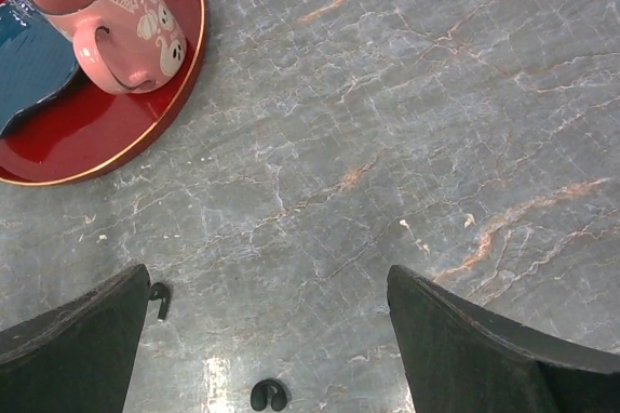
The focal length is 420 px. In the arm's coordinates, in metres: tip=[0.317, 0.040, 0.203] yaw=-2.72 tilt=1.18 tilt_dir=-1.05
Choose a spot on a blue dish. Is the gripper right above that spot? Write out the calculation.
Blue dish: pixel (13, 63)
Spot straight below the gripper: (328, 314)
Offset right in the picture ≈ -0.321 m
Offset up in the picture ≈ 0.268 m
Picture right, in the arm's axes = (cos(yaw), sin(yaw)) = (cos(-2.72), sin(-2.72)) = (-0.912, -0.409)
Picture up, in the arm's axes = (-sin(yaw), cos(yaw)) = (0.409, -0.912)
Move = offset right · picture right + offset up · picture up = -0.321 · (-0.912, -0.409) + 0.268 · (0.409, -0.912) = (0.402, -0.113) m
New position = tip + move = (0.317, 0.040) + (0.402, -0.113) = (0.719, -0.073) m
Distance to move = √(0.402² + (-0.113)²) = 0.418 m
Lined up (within 0.02 m)? 0.418 ≥ 0.02, so no
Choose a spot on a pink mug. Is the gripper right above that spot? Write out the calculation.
Pink mug: pixel (103, 1)
Spot straight below the gripper: (328, 314)
Offset right in the picture ≈ -0.138 m
Offset up in the picture ≈ 0.215 m
Picture right, in the arm's axes = (cos(yaw), sin(yaw)) = (cos(-2.72), sin(-2.72)) = (-0.912, -0.409)
Picture up, in the arm's axes = (-sin(yaw), cos(yaw)) = (0.409, -0.912)
Move = offset right · picture right + offset up · picture up = -0.138 · (-0.912, -0.409) + 0.215 · (0.409, -0.912) = (0.214, -0.140) m
New position = tip + move = (0.317, 0.040) + (0.214, -0.140) = (0.531, -0.100) m
Distance to move = √(0.214² + (-0.140)²) = 0.256 m
Lined up (within 0.02 m)? 0.256 ≥ 0.02, so no
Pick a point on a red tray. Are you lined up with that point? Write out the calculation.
Red tray: pixel (91, 131)
Spot straight below the gripper: (328, 314)
Offset right in the picture ≈ -0.226 m
Offset up in the picture ≈ 0.183 m
Picture right, in the arm's axes = (cos(yaw), sin(yaw)) = (cos(-2.72), sin(-2.72)) = (-0.912, -0.409)
Picture up, in the arm's axes = (-sin(yaw), cos(yaw)) = (0.409, -0.912)
Move = offset right · picture right + offset up · picture up = -0.226 · (-0.912, -0.409) + 0.183 · (0.409, -0.912) = (0.281, -0.074) m
New position = tip + move = (0.317, 0.040) + (0.281, -0.074) = (0.598, -0.034) m
Distance to move = √(0.281² + (-0.074)²) = 0.291 m
Lined up (within 0.02 m)? 0.291 ≥ 0.02, so no
